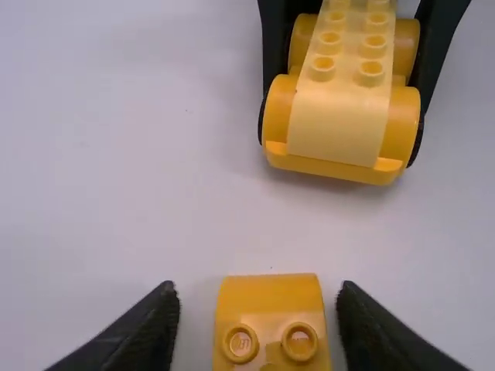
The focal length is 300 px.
How far should the hand move laterally to line up with the yellow block at [271, 326]?

4 mm right.

